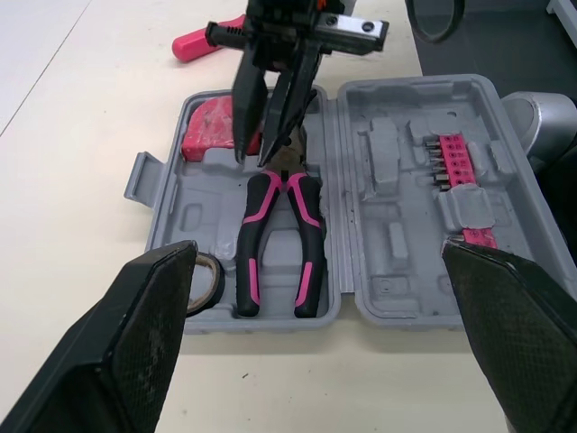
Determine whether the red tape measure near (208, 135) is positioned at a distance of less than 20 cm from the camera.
No.
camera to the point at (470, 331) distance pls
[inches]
~3.4 in.
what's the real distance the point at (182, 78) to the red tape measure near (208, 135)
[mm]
~111 mm.
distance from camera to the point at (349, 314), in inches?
~8.1 in.
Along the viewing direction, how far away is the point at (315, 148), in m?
~0.260 m.
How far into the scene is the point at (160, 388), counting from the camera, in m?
~0.072 m.
